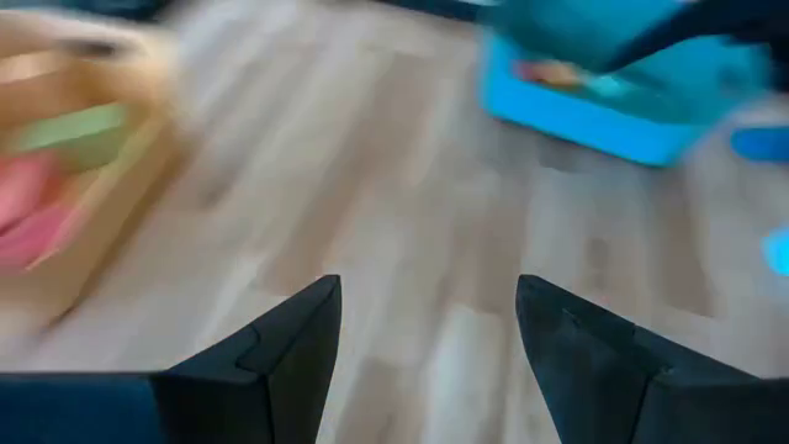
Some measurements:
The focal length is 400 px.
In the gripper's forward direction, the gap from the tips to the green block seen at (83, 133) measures eighteen centimetres.
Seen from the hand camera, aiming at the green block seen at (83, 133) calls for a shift up.
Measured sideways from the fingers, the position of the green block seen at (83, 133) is twenty-three centimetres left.
